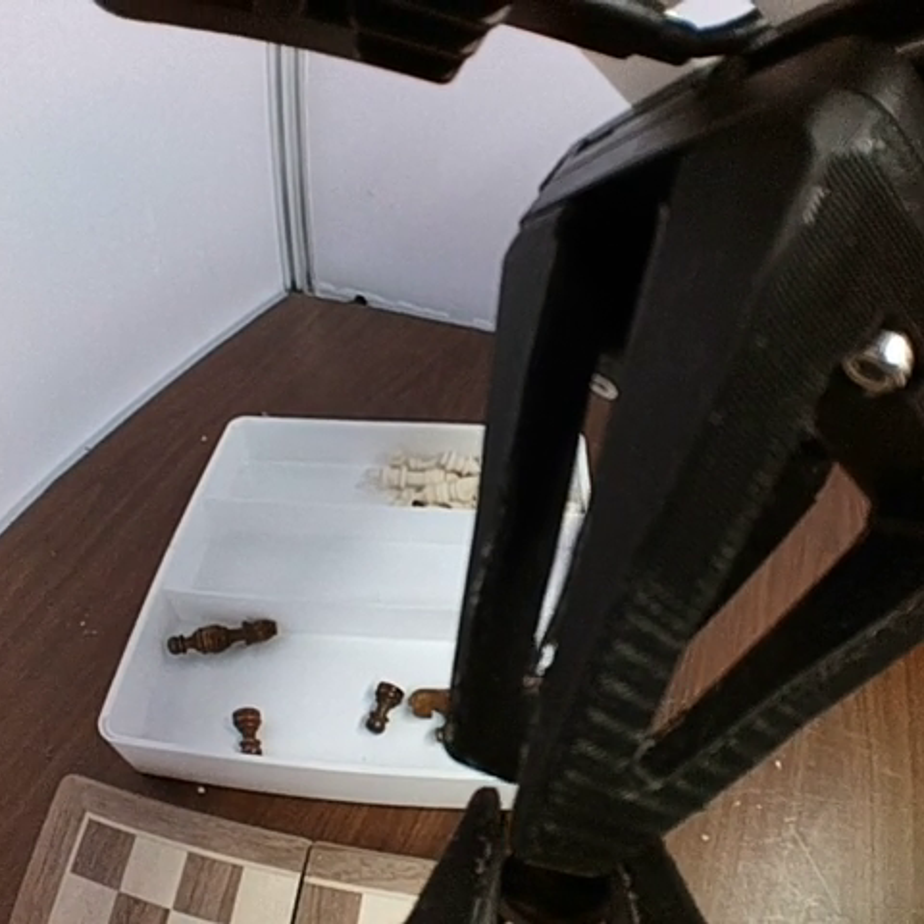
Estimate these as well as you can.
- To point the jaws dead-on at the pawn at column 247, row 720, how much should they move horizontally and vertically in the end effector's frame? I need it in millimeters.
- 164 mm left; 157 mm down
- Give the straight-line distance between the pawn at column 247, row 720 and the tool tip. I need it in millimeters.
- 279 mm
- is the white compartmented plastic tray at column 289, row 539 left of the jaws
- yes
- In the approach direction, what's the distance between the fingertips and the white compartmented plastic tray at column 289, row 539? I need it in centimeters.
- 28.6 cm
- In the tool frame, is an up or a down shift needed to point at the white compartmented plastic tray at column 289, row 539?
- down
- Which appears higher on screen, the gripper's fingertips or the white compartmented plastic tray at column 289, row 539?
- the white compartmented plastic tray at column 289, row 539
